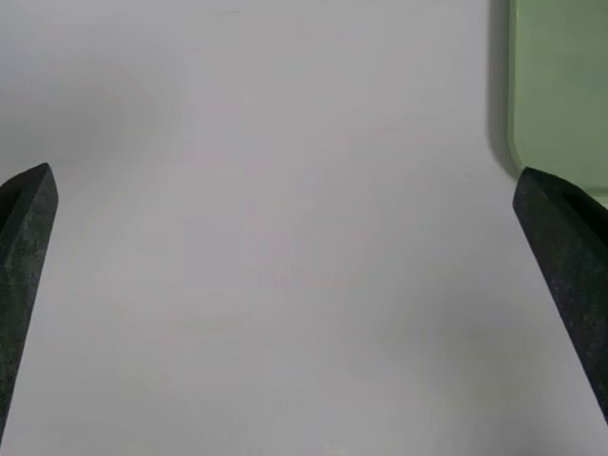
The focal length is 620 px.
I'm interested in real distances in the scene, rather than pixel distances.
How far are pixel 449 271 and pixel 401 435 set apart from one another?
0.088 m

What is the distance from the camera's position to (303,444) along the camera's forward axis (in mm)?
321

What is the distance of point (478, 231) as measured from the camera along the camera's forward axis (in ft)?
1.095

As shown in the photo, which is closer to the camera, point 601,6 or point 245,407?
point 245,407

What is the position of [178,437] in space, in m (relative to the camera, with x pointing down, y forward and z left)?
(0.107, 0.312, 0.065)

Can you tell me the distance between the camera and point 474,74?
0.335 metres

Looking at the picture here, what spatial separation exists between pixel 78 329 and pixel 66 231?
0.050 meters

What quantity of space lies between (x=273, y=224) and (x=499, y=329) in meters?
0.130

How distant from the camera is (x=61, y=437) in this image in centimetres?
30.5

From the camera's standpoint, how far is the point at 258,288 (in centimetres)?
31.9

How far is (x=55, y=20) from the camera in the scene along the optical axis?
12.09 inches

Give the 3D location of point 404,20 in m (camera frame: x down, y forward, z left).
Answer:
(-0.110, 0.331, -0.053)

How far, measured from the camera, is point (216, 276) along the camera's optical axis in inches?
12.44

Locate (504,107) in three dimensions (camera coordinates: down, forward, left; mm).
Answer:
(-64, 337, -105)

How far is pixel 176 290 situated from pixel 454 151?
16.2 cm

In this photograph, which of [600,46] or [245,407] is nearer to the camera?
[245,407]

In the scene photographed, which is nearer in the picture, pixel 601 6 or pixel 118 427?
pixel 118 427

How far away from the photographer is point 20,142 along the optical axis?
0.997 feet

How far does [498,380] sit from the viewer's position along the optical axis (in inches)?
13.15

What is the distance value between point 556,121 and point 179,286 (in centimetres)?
21.6

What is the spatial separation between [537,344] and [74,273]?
0.244 meters
